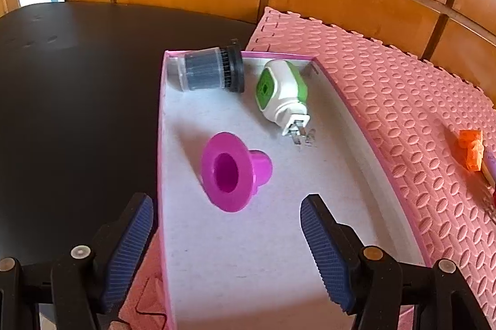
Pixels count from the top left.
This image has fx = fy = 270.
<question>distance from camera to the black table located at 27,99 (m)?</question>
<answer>approximately 0.320 m</answer>
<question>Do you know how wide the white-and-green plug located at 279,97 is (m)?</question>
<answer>approximately 0.049 m</answer>
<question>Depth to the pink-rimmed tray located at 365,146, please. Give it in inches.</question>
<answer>approximately 9.3 in</answer>
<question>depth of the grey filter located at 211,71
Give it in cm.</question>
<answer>approximately 26.7 cm</answer>
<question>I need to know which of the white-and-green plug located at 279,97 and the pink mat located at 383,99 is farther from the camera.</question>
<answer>the pink mat</answer>
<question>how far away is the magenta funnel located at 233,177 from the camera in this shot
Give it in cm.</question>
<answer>approximately 19.1 cm</answer>
